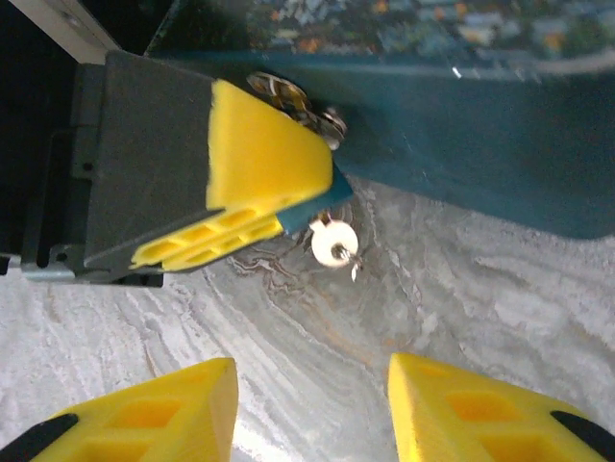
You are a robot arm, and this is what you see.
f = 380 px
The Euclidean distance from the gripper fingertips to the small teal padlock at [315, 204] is 5 centimeters.
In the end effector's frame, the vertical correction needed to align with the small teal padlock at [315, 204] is 3 centimeters up.
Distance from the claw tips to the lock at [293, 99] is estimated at 8 centimeters.
